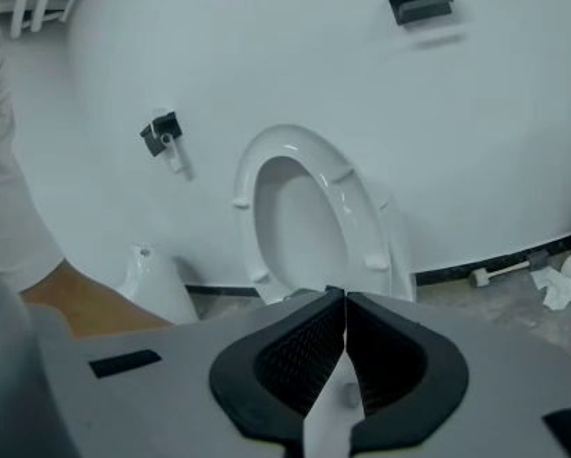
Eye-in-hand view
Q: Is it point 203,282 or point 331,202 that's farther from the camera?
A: point 203,282
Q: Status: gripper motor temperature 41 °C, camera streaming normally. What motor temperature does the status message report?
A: 41 °C
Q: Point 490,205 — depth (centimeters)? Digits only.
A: 50.1
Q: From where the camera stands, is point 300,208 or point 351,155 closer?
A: point 300,208
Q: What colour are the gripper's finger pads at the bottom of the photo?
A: Black
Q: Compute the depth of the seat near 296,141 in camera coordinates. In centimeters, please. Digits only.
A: 38.9
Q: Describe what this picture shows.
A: A gripper with two fingers points towards a toilet with its seat raised against a pale wall, with wall-mounted fittings nearby and a mallet-like tool and crumpled white material on the floor to the right.
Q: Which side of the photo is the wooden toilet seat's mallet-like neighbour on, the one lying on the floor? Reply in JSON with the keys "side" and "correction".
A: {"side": "right", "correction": "The toilet seat is not wooden-looking; it is smooth, glossy and white."}
